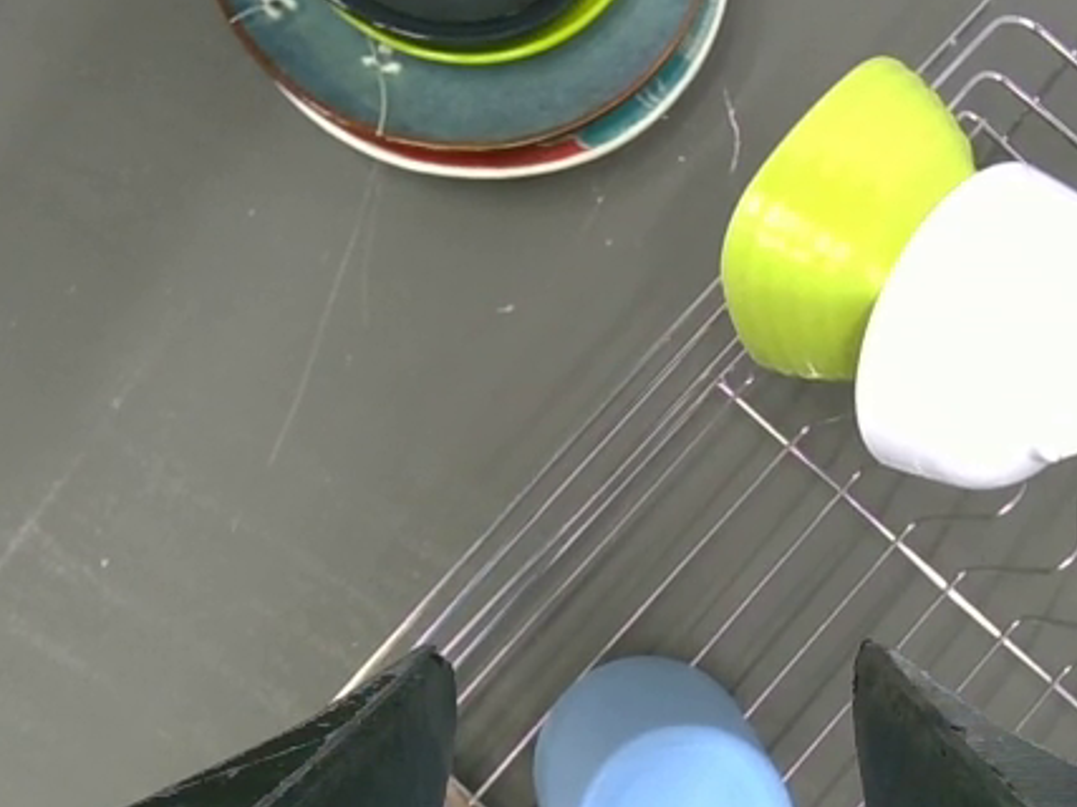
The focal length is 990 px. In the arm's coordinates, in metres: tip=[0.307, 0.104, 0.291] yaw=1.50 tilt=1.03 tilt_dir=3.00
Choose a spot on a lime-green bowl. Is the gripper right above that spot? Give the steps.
Lime-green bowl: pixel (826, 215)
Where the gripper would land: (588, 679)
Offset right in the image: about 0.066 m
Offset up in the image: about 0.140 m
Image right, in the arm's axes = (cos(yaw), sin(yaw)) = (cos(1.50), sin(1.50)) = (0.071, 0.997)
Image up, in the arm's axes = (-sin(yaw), cos(yaw)) = (-0.997, 0.071)
Move = offset right * image right + offset up * image up = 0.066 * (0.071, 0.997) + 0.140 * (-0.997, 0.071) = (-0.135, 0.076) m
Target = tip + move = (0.307, 0.104) + (-0.135, 0.076) = (0.172, 0.180) m
Length of the move = sqrt((-0.135)^2 + 0.076^2) = 0.155 m
Lined up (within 0.02 m)? 0.155 >= 0.02, so no
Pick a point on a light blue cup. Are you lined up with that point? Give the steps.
Light blue cup: pixel (664, 803)
Where the gripper would land: (588, 679)
Offset right in the image: about 0.016 m
Offset up in the image: about -0.034 m
Image right, in the arm's axes = (cos(yaw), sin(yaw)) = (cos(1.50), sin(1.50)) = (0.071, 0.997)
Image up, in the arm's axes = (-sin(yaw), cos(yaw)) = (-0.997, 0.071)
Move = offset right * image right + offset up * image up = 0.016 * (0.071, 0.997) + (-0.034) * (-0.997, 0.071) = (0.035, 0.014) m
Target = tip + move = (0.307, 0.104) + (0.035, 0.014) = (0.342, 0.118) m
Length of the move = sqrt(0.035^2 + 0.014^2) = 0.038 m
Lined up (within 0.02 m)? 0.038 >= 0.02, so no
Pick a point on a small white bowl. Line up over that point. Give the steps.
Small white bowl: pixel (1000, 359)
Where the gripper would land: (588, 679)
Offset right in the image: about 0.118 m
Offset up in the image: about 0.096 m
Image right, in the arm's axes = (cos(yaw), sin(yaw)) = (cos(1.50), sin(1.50)) = (0.071, 0.997)
Image up, in the arm's axes = (-sin(yaw), cos(yaw)) = (-0.997, 0.071)
Move = offset right * image right + offset up * image up = 0.118 * (0.071, 0.997) + 0.096 * (-0.997, 0.071) = (-0.087, 0.124) m
Target = tip + move = (0.307, 0.104) + (-0.087, 0.124) = (0.220, 0.228) m
Length of the move = sqrt((-0.087)^2 + 0.124^2) = 0.151 m
Lined up already (within 0.02 m)? 0.151 >= 0.02, so no
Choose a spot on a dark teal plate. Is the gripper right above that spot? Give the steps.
Dark teal plate: pixel (384, 94)
Where the gripper would land: (588, 679)
Offset right in the image: about -0.088 m
Offset up in the image: about 0.238 m
Image right, in the arm's axes = (cos(yaw), sin(yaw)) = (cos(1.50), sin(1.50)) = (0.071, 0.997)
Image up, in the arm's axes = (-sin(yaw), cos(yaw)) = (-0.997, 0.071)
Move = offset right * image right + offset up * image up = -0.088 * (0.071, 0.997) + 0.238 * (-0.997, 0.071) = (-0.244, -0.071) m
Target = tip + move = (0.307, 0.104) + (-0.244, -0.071) = (0.063, 0.033) m
Length of the move = sqrt((-0.244)^2 + (-0.071)^2) = 0.254 m
Lined up (within 0.02 m)? 0.254 >= 0.02, so no
